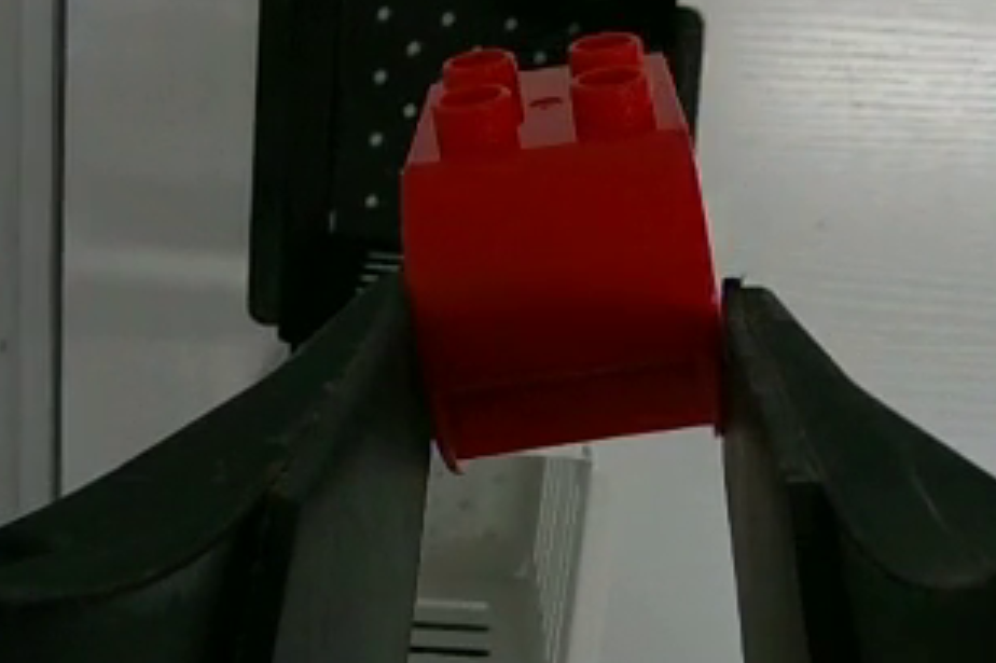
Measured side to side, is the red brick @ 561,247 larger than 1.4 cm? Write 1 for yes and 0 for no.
1
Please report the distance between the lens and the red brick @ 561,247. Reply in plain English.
From where the picture was taken, the red brick @ 561,247 is about 0.14 m away.
